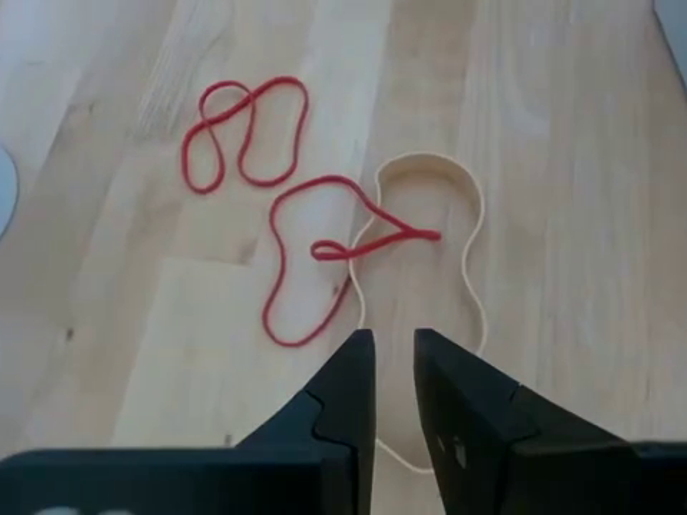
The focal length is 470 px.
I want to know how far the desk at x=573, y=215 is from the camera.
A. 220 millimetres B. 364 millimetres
A. 220 millimetres
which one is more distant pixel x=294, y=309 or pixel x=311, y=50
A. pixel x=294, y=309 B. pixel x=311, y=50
B. pixel x=311, y=50
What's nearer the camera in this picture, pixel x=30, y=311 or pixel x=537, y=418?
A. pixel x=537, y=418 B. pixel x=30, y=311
A. pixel x=537, y=418
